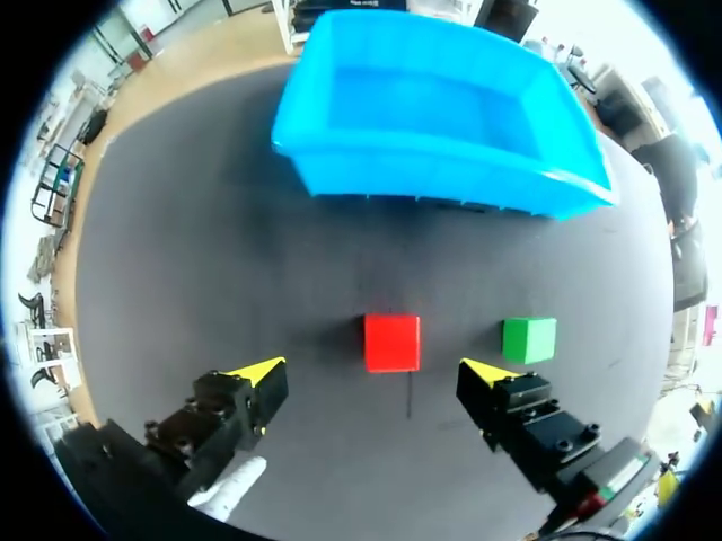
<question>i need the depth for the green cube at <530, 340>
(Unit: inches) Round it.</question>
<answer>5 inches</answer>
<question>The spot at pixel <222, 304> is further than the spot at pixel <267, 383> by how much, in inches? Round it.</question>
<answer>2 inches</answer>
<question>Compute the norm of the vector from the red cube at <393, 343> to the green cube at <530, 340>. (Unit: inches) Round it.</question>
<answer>4 inches</answer>
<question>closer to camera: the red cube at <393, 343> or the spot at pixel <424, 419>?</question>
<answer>the red cube at <393, 343></answer>
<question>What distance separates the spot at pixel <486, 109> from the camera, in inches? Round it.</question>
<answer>7 inches</answer>
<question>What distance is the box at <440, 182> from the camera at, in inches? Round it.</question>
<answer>5 inches</answer>
